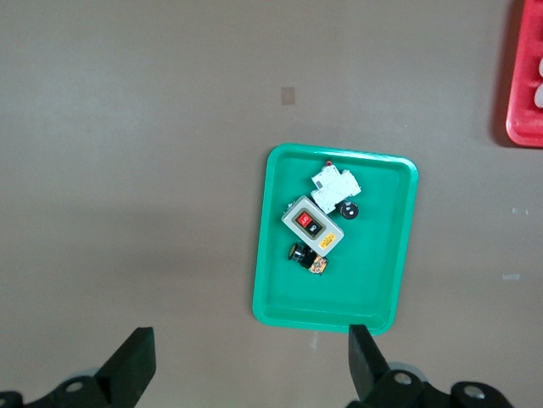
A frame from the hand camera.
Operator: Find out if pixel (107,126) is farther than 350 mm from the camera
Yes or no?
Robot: yes
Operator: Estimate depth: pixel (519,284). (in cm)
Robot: I'd say 62.3 cm.
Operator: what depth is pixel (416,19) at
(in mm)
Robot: The depth is 553 mm.
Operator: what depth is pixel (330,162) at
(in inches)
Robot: That's 22.2 in.
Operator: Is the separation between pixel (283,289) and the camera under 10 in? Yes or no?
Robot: no
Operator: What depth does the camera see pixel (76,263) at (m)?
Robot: Estimated at 0.616 m.
